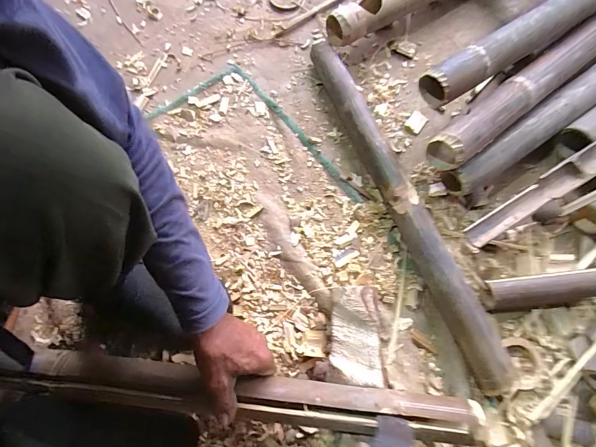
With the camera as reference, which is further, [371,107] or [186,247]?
[371,107]

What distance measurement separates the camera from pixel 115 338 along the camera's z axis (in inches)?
20.82

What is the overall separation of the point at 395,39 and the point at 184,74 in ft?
1.423

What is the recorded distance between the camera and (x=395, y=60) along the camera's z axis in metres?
0.717

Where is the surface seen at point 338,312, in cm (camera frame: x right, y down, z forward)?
(5.9, 13.0, 51.4)

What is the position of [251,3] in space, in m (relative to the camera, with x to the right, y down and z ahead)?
(-0.100, -0.471, 0.751)

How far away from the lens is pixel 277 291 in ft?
1.856

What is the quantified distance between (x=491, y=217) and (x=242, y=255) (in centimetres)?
40.1

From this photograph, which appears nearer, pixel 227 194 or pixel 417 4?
pixel 227 194

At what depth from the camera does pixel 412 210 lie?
55.5 centimetres

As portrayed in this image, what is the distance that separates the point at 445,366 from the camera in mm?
530

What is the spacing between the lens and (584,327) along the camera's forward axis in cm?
54.7

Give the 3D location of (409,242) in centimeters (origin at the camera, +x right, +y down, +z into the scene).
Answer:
(17.8, 3.0, 55.9)

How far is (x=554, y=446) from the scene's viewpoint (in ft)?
1.617

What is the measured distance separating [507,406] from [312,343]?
29.4cm

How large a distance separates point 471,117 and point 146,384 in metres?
0.596

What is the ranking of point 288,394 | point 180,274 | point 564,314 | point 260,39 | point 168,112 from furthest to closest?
point 260,39 → point 168,112 → point 564,314 → point 288,394 → point 180,274

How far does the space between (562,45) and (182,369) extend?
80.7cm

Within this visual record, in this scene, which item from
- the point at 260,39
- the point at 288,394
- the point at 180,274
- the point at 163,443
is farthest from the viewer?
the point at 260,39

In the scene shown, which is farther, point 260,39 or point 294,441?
point 260,39

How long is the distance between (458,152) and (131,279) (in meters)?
0.514

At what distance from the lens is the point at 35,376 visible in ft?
1.453

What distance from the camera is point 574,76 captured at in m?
0.664
